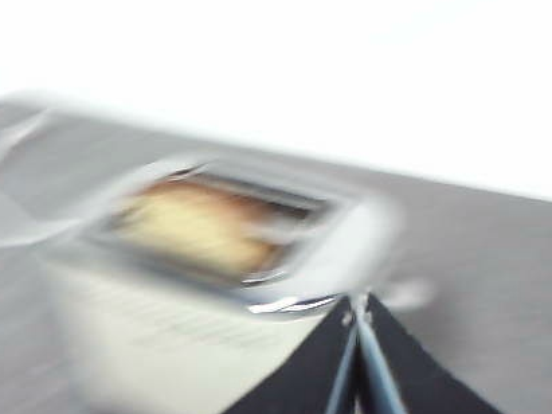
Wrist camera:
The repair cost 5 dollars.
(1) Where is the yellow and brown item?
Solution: It is in the opening at the top of the pale, shiny-rimmed object.
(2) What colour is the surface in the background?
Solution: The surface is grey.
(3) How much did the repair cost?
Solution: 5 dollars
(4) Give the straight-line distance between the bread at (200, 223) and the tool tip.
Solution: Roughly 36.2 centimeters.
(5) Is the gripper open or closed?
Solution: The gripper looks closed.
